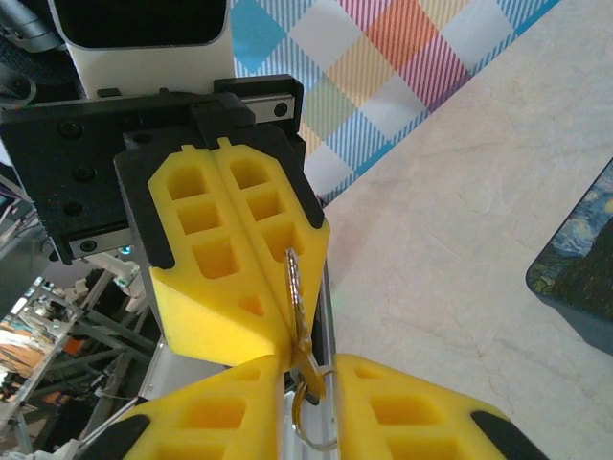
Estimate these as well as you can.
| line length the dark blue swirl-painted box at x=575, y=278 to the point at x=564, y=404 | 9 cm. |
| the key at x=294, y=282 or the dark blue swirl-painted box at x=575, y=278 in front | The key. |
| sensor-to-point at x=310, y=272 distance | 10 cm. |
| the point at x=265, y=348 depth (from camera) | 9 cm. |
